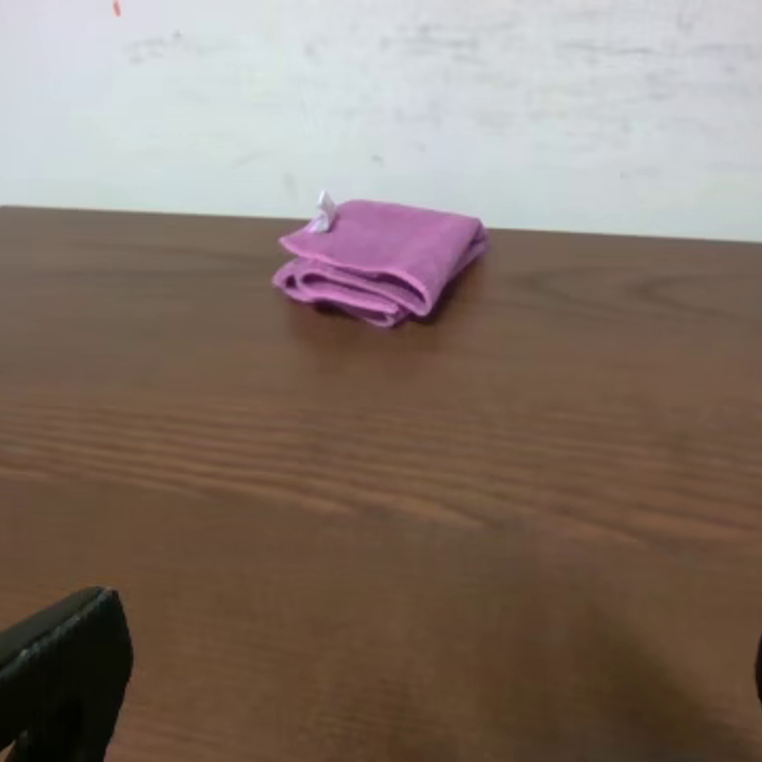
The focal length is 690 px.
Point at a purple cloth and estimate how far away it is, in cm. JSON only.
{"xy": [375, 267], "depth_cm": 45.3}
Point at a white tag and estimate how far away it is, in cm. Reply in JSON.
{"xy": [322, 221], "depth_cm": 50.3}
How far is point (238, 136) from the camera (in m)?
0.643
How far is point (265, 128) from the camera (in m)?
0.633
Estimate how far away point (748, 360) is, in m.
0.432
